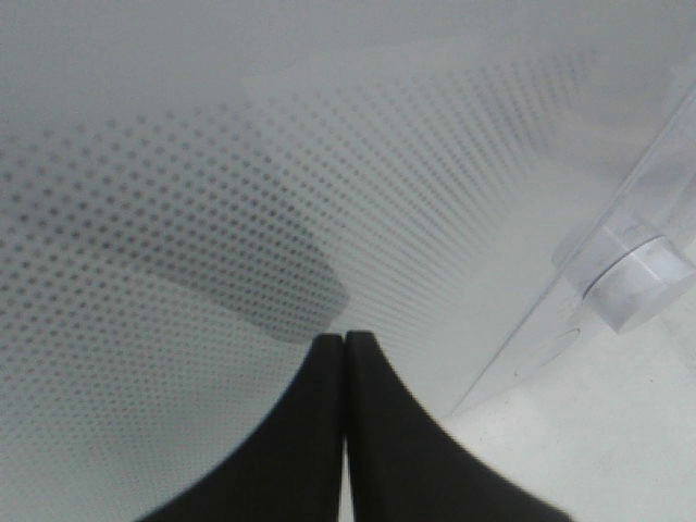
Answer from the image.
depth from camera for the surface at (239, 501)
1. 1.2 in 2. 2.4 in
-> 2
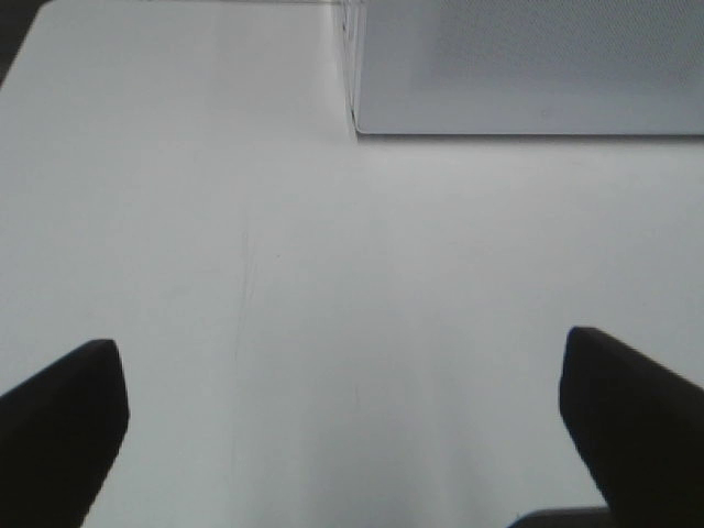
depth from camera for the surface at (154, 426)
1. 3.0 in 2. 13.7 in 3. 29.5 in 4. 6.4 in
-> 2
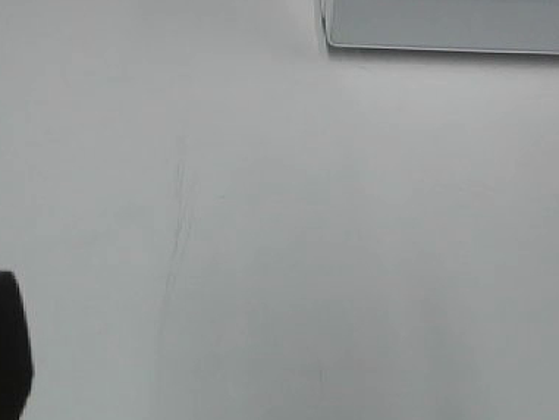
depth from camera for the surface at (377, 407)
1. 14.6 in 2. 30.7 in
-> 1
